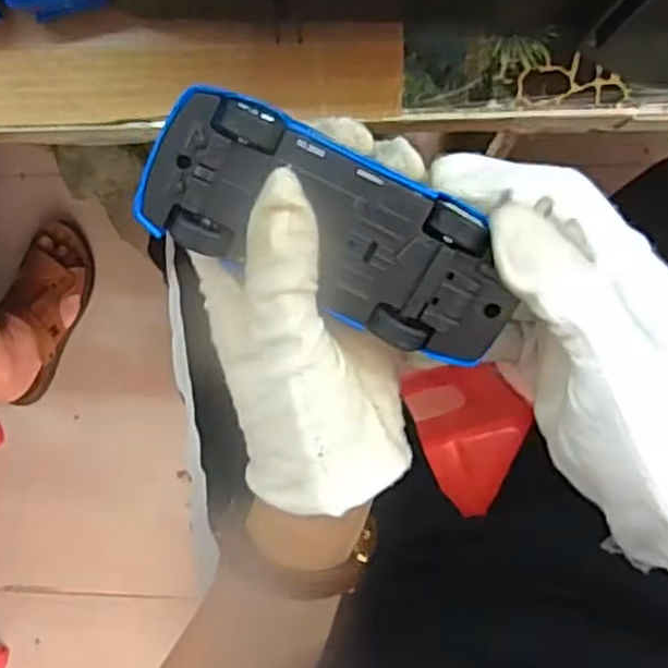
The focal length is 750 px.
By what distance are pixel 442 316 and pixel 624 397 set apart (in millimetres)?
60

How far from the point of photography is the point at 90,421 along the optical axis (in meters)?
1.049

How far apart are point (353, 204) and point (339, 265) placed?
2.1 cm

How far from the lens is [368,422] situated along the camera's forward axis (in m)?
0.261

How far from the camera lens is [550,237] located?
24.2 centimetres

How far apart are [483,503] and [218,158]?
0.459 meters

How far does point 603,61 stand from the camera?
33.4 centimetres

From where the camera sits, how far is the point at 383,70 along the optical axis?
33.4 cm

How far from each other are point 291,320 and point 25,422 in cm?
92.0

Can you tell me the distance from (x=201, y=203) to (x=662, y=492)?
171 mm

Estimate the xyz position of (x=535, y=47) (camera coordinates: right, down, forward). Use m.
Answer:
(0.089, -0.129, 0.333)

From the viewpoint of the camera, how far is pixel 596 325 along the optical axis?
239 millimetres

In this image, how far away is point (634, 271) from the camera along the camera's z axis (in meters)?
0.256

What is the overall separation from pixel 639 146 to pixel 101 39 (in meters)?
0.853

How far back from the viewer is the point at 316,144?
0.234m

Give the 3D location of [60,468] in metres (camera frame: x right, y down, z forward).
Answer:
(-0.390, 0.186, 1.046)

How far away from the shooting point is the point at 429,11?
35.0 centimetres

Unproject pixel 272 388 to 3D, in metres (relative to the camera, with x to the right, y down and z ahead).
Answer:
(-0.021, 0.016, 0.242)
